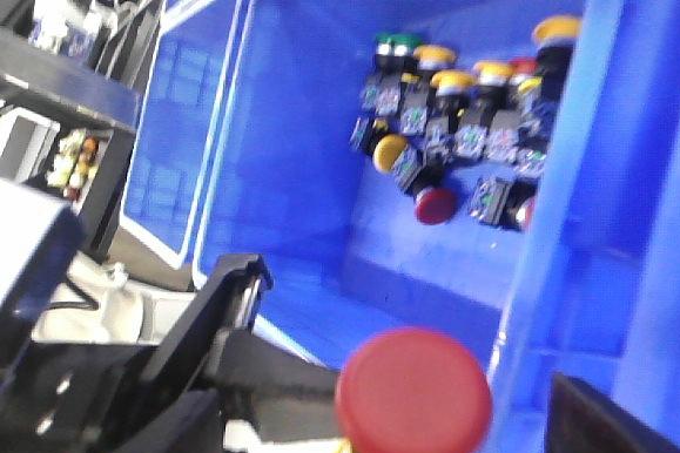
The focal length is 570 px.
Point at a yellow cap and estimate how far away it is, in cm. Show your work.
Position in the image: (390, 147)
Edge pixels: (376, 168), (398, 135)
Span in pixels = sqrt((398 - 376)^2 + (168 - 135)^2) = 40 px
Actual span: about 3.6 cm
Depth = focal length * actual span / span in pixels = 570 * 3.6 / 40 = 51.3 cm
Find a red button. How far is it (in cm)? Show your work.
Position in the image: (413, 396)
Edge pixels: (350, 441), (481, 369)
Span in pixels = sqrt((481 - 350)^2 + (441 - 369)^2) = 149 px
Actual span: about 3.5 cm
Depth = focal length * actual span / span in pixels = 570 * 3.5 / 149 = 13.4 cm
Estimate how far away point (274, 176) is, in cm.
56.5
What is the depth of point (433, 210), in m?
0.47
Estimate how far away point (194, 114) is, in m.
0.92
